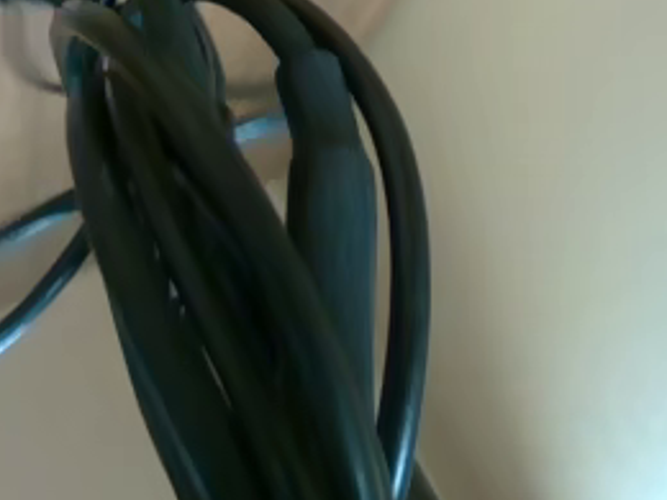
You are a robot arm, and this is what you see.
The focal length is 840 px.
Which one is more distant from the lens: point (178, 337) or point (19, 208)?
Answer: Comparing how far point (178, 337) and point (19, 208) are from the camera, the farther is point (19, 208).
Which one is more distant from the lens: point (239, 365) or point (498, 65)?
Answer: Comparing how far point (239, 365) and point (498, 65) are from the camera, the farther is point (498, 65).
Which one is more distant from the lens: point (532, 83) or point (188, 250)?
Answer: Comparing how far point (532, 83) and point (188, 250) are from the camera, the farther is point (532, 83).
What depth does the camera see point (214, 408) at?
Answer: The photo places point (214, 408) at a depth of 73 millimetres.
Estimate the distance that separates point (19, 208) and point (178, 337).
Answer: Point (178, 337) lies at a distance from point (19, 208) of about 610 millimetres.
